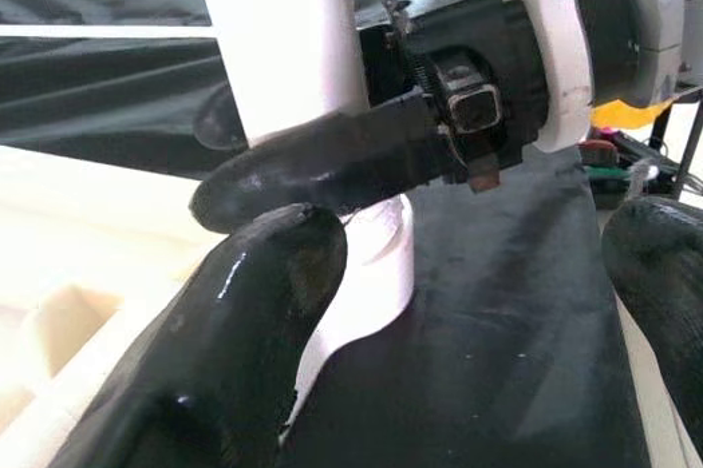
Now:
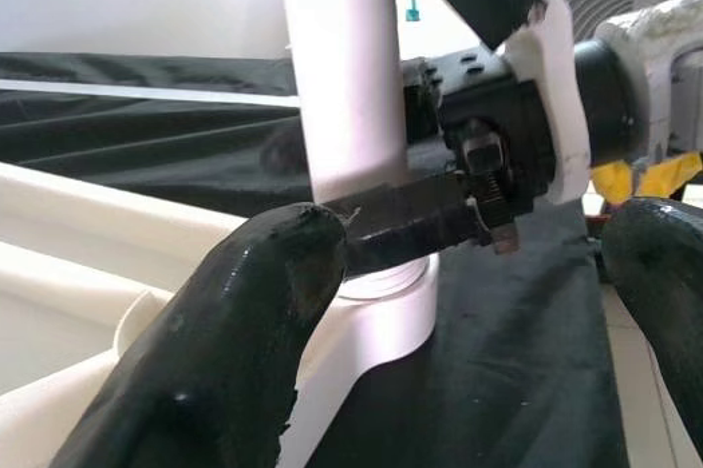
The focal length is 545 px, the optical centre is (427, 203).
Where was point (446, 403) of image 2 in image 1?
[436, 361]
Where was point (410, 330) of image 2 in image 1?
[391, 285]
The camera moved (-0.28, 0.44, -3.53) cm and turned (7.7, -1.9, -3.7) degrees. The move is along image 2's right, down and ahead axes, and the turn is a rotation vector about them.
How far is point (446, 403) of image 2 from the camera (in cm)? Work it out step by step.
Match in image 1: (436, 361)
Lens distortion: small
Without the rotation = (436, 361) rotated by (-7.7, 1.9, 3.7) degrees = (442, 445)
Shift in y = 445 - 403 = 42 px
Pixels from centre = 445 - 203 = 242 px
Depth = (focal length * move down - pixels from centre * move ahead) / shift = (545 * 0.44 - 242 * (-3.53)) / 42 = (239.8 - (-854.26)) / 42 = 1094.06 / 42 = 26.0 cm
